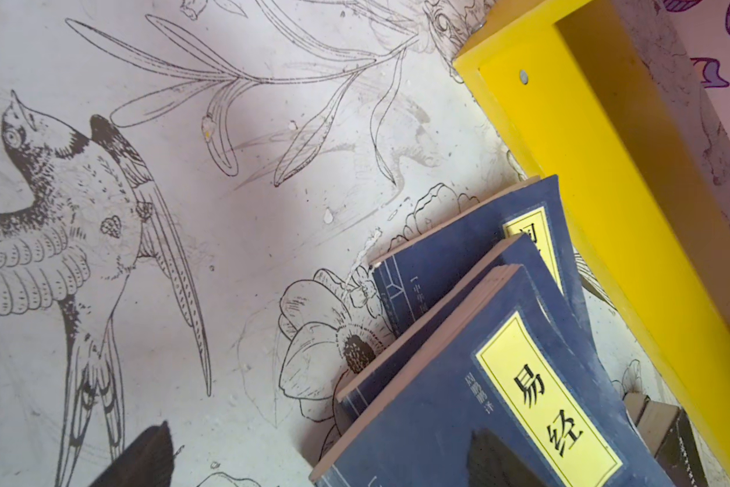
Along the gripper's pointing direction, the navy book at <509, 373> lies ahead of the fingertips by 76 mm.
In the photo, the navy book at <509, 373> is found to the right of the gripper.
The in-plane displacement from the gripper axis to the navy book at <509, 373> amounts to 93 mm right and 54 mm down.
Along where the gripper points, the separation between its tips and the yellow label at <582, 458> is 61 mm.
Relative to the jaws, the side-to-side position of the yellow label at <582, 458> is 131 mm right.
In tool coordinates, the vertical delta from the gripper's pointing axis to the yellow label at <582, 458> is 92 mm down.
